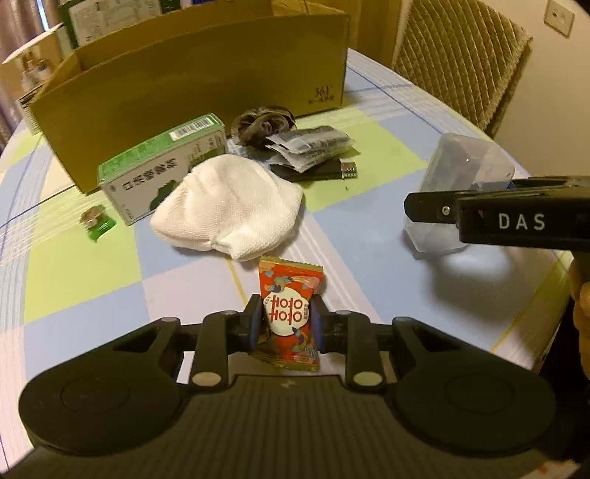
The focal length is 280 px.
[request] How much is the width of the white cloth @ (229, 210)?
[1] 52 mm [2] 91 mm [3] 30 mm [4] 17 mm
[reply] 2
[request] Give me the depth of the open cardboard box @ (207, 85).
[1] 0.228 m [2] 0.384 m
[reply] 1
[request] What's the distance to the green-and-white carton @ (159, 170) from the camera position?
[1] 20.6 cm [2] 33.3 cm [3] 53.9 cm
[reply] 1
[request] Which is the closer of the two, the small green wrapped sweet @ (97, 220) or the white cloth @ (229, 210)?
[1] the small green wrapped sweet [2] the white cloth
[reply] 2
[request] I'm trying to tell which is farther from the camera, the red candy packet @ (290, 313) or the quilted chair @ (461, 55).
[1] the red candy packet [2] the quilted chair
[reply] 2
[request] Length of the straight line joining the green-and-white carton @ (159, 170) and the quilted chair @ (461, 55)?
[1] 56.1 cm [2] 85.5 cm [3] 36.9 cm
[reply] 2
